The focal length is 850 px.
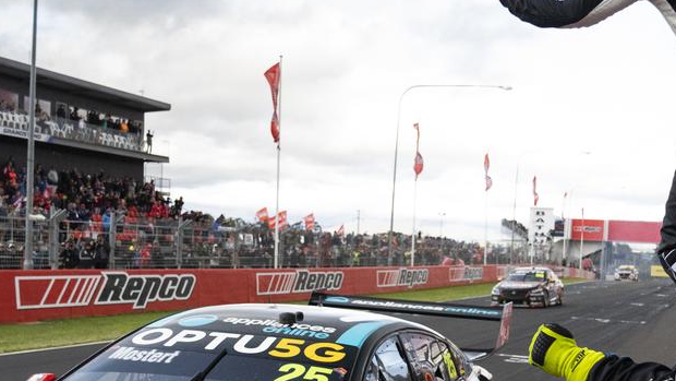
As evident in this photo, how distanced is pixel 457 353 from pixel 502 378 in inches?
232

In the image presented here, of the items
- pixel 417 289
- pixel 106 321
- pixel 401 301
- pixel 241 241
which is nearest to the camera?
pixel 401 301

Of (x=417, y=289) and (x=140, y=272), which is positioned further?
(x=417, y=289)

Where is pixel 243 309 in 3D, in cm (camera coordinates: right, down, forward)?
(-55, 71, 519)

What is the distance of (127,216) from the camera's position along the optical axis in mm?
27533

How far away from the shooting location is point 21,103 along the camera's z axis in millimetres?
44207

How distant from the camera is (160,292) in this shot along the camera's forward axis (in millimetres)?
20372

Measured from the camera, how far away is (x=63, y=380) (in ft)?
15.3

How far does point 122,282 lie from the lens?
63.1 feet

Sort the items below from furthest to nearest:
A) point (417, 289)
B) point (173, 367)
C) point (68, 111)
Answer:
point (68, 111), point (417, 289), point (173, 367)

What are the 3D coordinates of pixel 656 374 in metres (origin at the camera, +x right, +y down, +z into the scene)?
(0.91, 0.53, 2.31)

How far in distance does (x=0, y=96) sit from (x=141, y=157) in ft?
29.0

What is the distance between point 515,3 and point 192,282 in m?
19.3

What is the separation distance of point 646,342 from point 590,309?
10.9 m

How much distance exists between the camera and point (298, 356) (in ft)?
14.3

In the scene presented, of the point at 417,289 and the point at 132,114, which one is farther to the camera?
the point at 132,114

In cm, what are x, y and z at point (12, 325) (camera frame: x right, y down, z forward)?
(-579, 247, 1630)

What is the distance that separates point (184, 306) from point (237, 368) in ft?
56.6

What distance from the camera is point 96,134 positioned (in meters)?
46.6

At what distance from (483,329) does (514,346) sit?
9.86 feet

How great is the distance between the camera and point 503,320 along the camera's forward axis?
17.3ft

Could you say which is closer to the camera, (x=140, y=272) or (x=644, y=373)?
(x=644, y=373)

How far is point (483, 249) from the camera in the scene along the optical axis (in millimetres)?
53033
